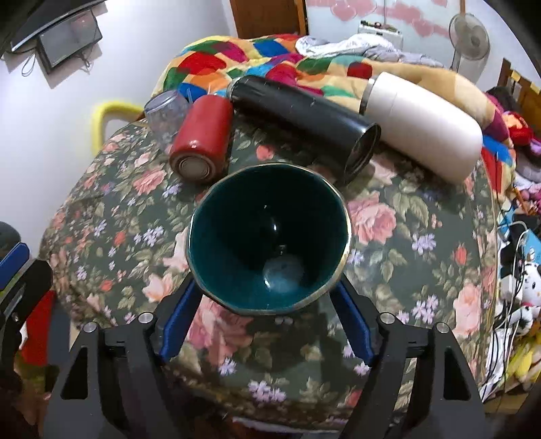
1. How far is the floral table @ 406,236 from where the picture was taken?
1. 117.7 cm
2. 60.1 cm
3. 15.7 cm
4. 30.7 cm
3. 15.7 cm
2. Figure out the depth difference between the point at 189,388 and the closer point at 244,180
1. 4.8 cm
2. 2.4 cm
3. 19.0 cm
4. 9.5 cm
2. 2.4 cm
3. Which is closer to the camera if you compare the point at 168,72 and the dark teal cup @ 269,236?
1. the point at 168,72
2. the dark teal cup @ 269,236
2. the dark teal cup @ 269,236
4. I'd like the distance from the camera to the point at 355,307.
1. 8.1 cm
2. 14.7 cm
1. 8.1 cm
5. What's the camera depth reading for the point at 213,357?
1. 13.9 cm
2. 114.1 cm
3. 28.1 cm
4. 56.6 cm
1. 13.9 cm
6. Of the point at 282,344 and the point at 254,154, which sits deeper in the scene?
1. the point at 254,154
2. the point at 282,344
1. the point at 254,154
